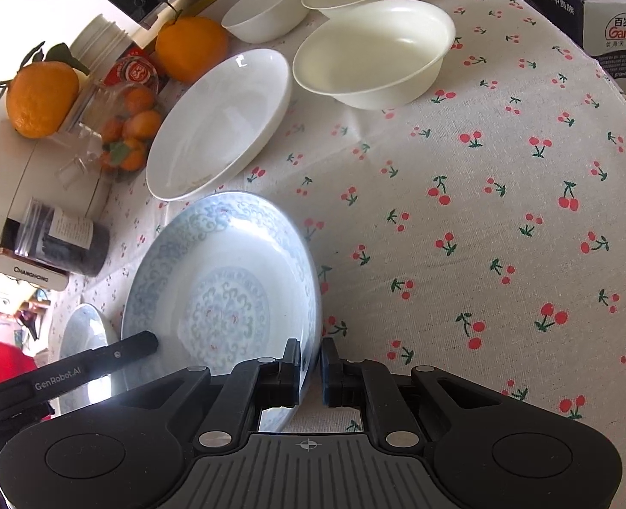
**How much further from the camera does the spot at pixel (x=260, y=162) appear to be than the spot at pixel (x=369, y=218)? Answer in cm. Reply in plain English.**
6.3 cm farther.

**So how far is the spot at pixel (x=260, y=162) from the white plate at (x=219, y=123)? Answer in cm. Reply in plain English.**
It's about 9.4 cm.

**distance from camera to the spot at pixel (x=342, y=296)? Answer in cm. Reply in plain English.**
The depth is 17.5 cm.

**Give me the range from the camera to the spot at pixel (x=93, y=86). Answer in cm. Reply in plain English.**
It's about 27.3 cm away.

**Please tell me the depth of the white plate at (x=219, y=123) as seen from the camera. Answer in cm. Reply in plain English.**
29.6 cm.

**Is the spot at pixel (x=432, y=78) less than 40 cm out from the lens? Write 1 for yes and 0 for no.**
1

**From where this photo was taken, how far away is the spot at pixel (x=262, y=66)? Answer in cm. Reply in plain English.**
Close to 26.5 cm.

**I'd like the distance from the camera to the spot at pixel (x=518, y=373). Answer in cm. Reply in plain English.**
Close to 11.8 cm.

